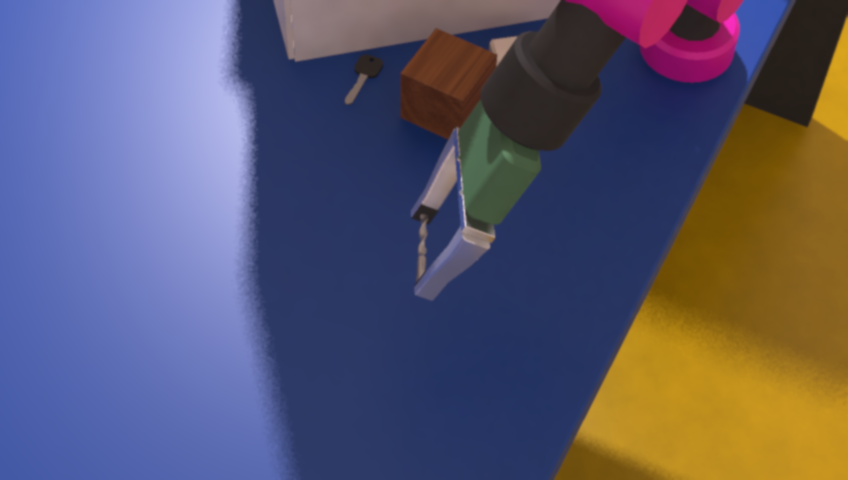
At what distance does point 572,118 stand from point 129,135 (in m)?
0.424

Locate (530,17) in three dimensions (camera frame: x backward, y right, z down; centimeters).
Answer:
(-128.6, 8.9, -18.5)

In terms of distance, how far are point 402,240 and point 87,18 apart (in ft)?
1.131

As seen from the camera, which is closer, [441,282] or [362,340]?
[441,282]

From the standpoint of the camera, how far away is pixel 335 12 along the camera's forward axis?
1224 millimetres

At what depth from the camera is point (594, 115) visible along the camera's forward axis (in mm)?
1232

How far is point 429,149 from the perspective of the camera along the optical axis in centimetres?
120.9

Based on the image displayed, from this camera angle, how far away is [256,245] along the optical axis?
1.154 m

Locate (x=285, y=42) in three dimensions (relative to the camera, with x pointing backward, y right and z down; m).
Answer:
(-1.261, -0.113, -0.161)

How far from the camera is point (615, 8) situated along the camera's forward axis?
0.878 m

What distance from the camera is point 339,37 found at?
124.9 cm

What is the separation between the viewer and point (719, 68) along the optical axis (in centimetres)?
124.5

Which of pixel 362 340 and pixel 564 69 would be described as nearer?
pixel 564 69

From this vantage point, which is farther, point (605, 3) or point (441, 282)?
point (441, 282)

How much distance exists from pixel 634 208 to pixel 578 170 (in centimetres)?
5.4

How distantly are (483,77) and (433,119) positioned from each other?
52mm

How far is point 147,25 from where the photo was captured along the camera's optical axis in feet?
4.198

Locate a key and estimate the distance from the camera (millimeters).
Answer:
(364, 73), 1249 millimeters
